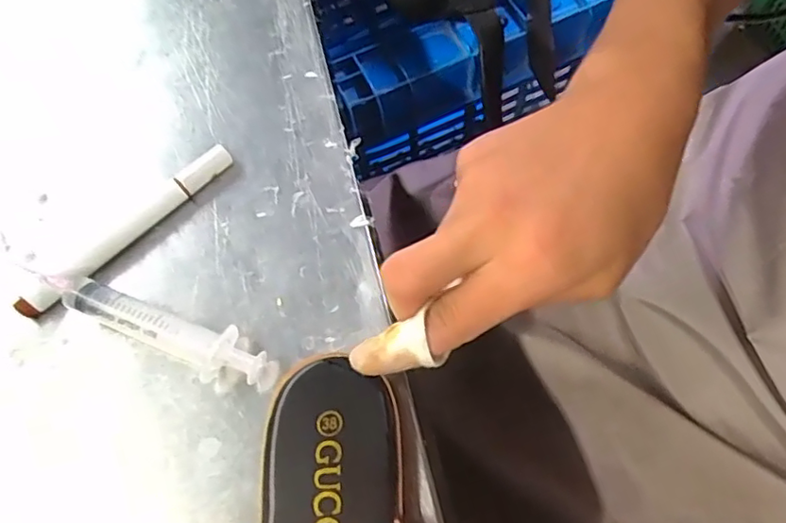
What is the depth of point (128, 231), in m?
0.294
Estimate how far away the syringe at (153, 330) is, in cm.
27.4
